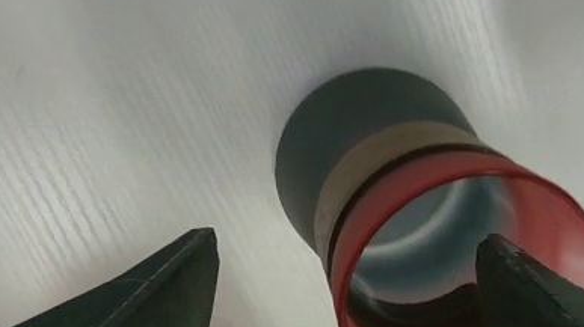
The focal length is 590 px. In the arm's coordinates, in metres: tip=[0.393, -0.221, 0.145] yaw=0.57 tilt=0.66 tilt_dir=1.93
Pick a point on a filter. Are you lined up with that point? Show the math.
Filter: at (394, 192)
Where the gripper would land if lowered vertically: (343, 249)
Gap right in the image ≈ 0.014 m
Gap up in the image ≈ 0.013 m
Image right, in the arm's axes = (cos(yaw), sin(yaw)) = (cos(0.57), sin(0.57)) = (0.842, 0.540)
Image up, in the arm's axes = (-sin(yaw), cos(yaw)) = (-0.540, 0.842)
Move = gap right · image right + gap up · image up = 0.014 · (0.842, 0.540) + 0.013 · (-0.540, 0.842) = (0.005, 0.019) m
Target = tip + move = (0.393, -0.221) + (0.005, 0.019) = (0.398, -0.202) m
Length of the move = √(0.005² + 0.019²) = 0.01965 m
Lined up (within 0.02 m)? 0.01965 < 0.02, so yes
